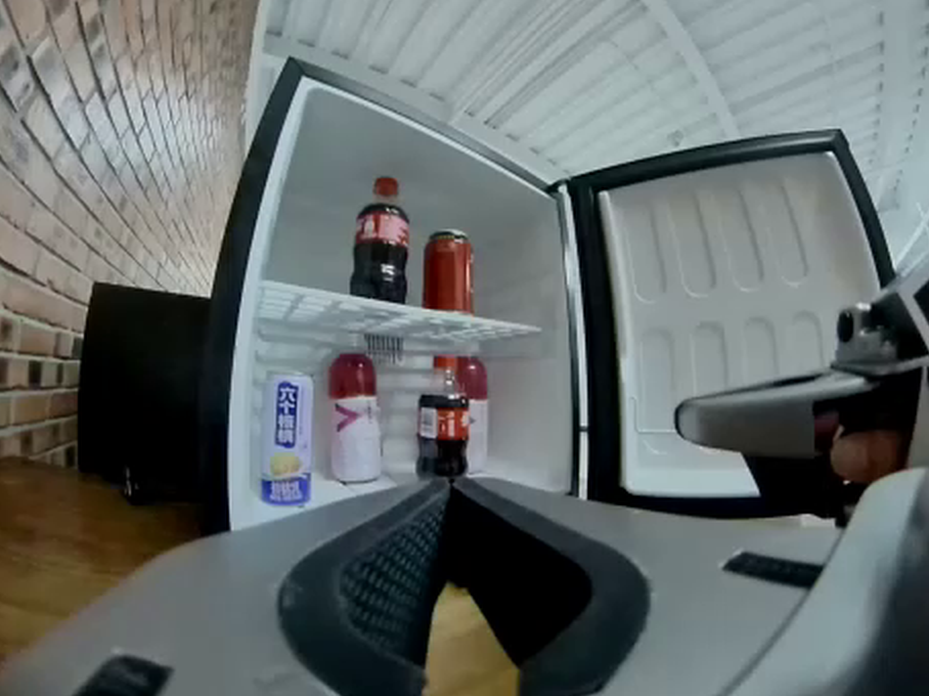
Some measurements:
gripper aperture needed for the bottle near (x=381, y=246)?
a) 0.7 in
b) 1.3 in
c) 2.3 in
c)
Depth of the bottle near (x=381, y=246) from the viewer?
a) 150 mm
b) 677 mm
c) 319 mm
c)
